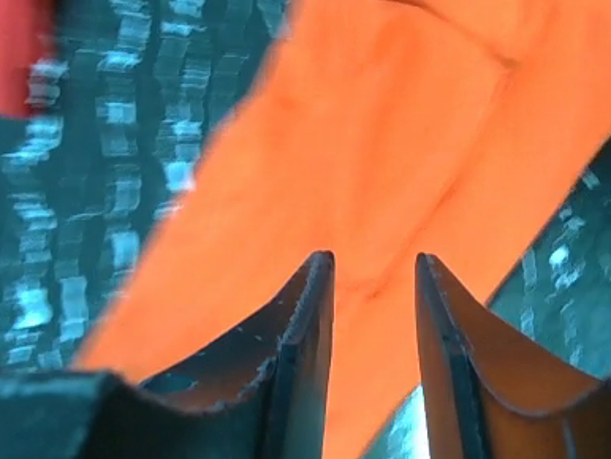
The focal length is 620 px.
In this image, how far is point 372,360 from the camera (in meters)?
0.364

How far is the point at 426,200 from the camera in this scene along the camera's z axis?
0.327 metres

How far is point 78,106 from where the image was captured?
49.3 cm

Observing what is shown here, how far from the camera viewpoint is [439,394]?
0.095m

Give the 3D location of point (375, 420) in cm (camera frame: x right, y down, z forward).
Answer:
(4.2, 11.2, 37.0)

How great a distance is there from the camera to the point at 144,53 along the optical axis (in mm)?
447

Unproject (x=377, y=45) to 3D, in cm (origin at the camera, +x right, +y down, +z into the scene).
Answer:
(3.9, -9.9, 32.6)

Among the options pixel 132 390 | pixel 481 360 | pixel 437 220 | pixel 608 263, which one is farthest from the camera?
pixel 437 220

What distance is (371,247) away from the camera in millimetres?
351

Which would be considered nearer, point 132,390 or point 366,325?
point 132,390

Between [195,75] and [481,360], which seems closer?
[481,360]

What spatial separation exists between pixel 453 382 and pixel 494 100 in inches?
9.66

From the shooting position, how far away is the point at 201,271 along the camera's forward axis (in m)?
0.412

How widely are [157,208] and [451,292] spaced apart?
371mm

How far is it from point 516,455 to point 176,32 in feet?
1.382

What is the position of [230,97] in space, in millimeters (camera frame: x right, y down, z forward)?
(-49, -87, 409)

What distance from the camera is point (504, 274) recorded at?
0.318m

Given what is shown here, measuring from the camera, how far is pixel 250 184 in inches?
15.33

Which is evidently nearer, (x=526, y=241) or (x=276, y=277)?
(x=526, y=241)

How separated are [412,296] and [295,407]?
0.268 metres

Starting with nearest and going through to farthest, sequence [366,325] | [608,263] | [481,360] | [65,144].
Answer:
[481,360] < [608,263] < [366,325] < [65,144]

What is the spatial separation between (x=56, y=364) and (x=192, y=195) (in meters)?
0.226

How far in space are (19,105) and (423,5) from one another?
1.168ft
